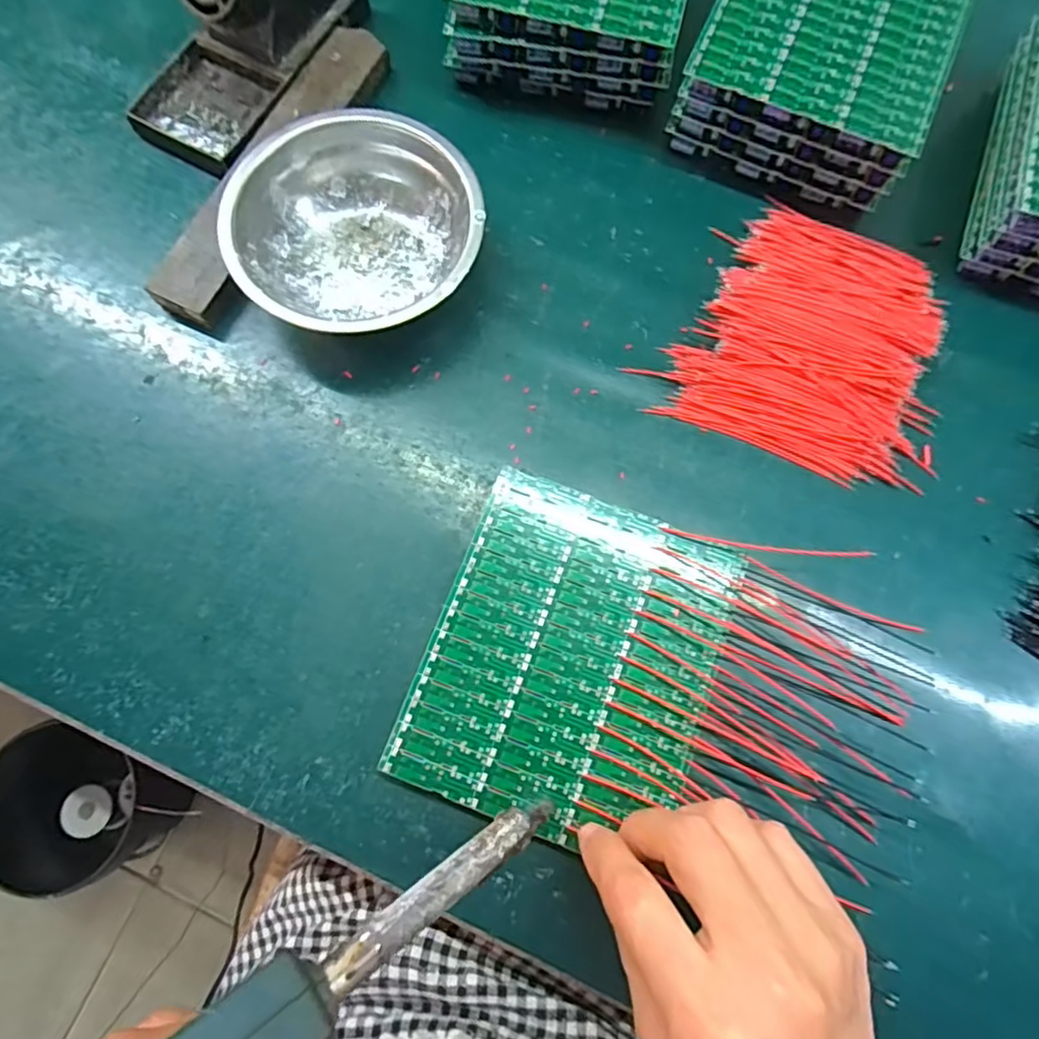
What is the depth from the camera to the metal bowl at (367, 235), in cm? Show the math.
Edges: (215, 222), (485, 222)
Physical size across the line of sight ~ 14.3 cm
Size in the image = 485 - 215 = 270 px
Focal length ~ 620 px
Distance = focal length * physical size / size in the image = 620 * 14.3 / 270 = 32.8 cm
